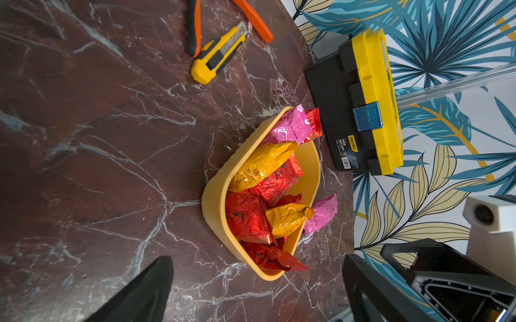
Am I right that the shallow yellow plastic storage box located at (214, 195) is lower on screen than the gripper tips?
No.

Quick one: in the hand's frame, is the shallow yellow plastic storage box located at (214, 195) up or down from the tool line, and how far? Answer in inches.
1.5 down

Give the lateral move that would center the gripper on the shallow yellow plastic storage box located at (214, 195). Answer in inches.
2.0 left

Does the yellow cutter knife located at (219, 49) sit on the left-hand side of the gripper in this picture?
Yes.

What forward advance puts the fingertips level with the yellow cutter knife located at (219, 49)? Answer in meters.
0.247

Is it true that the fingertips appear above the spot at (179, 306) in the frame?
Yes.

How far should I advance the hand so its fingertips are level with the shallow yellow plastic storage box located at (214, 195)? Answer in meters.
0.106

